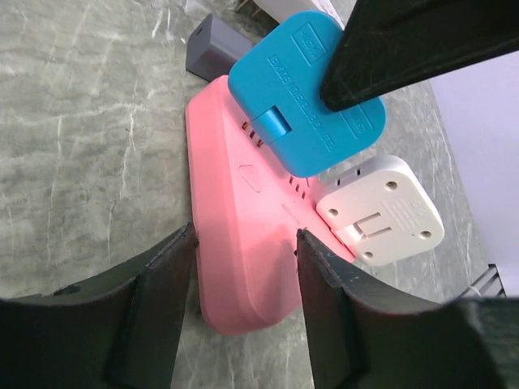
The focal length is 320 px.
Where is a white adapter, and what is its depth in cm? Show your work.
Pixel: (377, 208)
Edge pixels: (341, 240), (422, 188)
Size in pixels = √((422 − 341)² + (240 − 188)²) = 96 px
True size ≈ 5.7 cm
Depth = focal length × true size ÷ size in pixels = 320 × 5.7 ÷ 96 = 19.0 cm
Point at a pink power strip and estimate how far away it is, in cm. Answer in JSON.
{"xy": [251, 207], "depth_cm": 14.7}
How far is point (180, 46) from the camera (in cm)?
20.1
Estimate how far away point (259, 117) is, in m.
0.15
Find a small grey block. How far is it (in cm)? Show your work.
Pixel: (215, 46)
Edge pixels: (198, 75), (230, 27)
Size in pixels = √((230 − 198)² + (75 − 27)²) = 58 px
True size ≈ 3.5 cm
Depth = focal length × true size ÷ size in pixels = 320 × 3.5 ÷ 58 = 19.3 cm
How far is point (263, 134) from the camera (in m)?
0.15
